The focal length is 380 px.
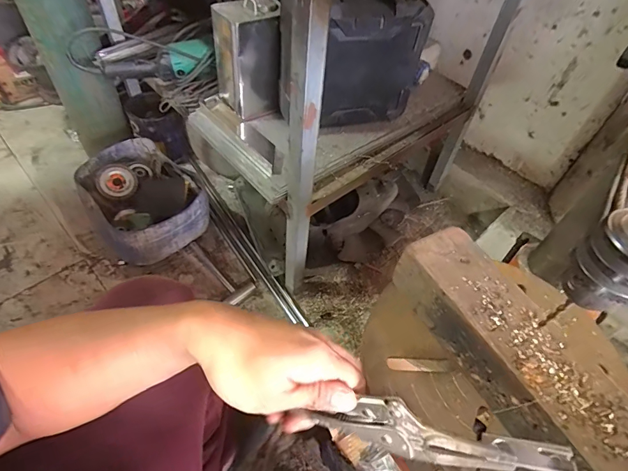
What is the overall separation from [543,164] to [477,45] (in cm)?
42.4

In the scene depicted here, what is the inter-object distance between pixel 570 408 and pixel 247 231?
101.9 centimetres

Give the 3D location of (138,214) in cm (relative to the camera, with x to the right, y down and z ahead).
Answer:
(-47.3, -5.8, 102.6)

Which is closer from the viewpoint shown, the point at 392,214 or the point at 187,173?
the point at 187,173

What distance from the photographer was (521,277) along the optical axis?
524 millimetres

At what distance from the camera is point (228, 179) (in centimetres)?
133.9

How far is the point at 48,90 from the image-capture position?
132.5cm

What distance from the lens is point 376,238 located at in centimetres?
121.8

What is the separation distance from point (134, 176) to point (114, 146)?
4.57 inches

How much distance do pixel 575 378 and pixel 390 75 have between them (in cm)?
70.5

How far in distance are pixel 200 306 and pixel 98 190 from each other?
2.957 feet

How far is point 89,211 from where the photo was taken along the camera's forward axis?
968 mm

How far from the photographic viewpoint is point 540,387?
1.156 ft

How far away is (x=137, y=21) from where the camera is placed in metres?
1.29

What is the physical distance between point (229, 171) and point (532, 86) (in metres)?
0.98

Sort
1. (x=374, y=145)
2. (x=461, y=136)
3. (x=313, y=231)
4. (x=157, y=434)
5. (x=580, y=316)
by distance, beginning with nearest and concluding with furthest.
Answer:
1. (x=157, y=434)
2. (x=580, y=316)
3. (x=374, y=145)
4. (x=313, y=231)
5. (x=461, y=136)

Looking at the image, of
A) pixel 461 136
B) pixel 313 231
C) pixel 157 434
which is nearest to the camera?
pixel 157 434

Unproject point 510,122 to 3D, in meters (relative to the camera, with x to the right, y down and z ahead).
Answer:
(0.629, -0.361, 1.217)

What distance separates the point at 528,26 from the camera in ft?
3.34

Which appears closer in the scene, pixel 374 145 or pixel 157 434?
pixel 157 434

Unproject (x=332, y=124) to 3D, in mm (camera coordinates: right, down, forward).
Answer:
(46, -268, 919)

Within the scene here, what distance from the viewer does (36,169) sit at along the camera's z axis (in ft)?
4.38
